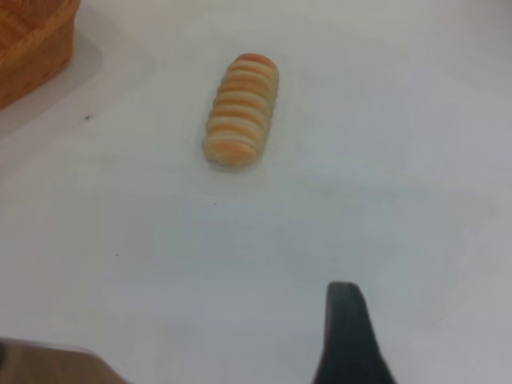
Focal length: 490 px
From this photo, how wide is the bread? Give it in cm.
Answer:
Close to 6.2cm.
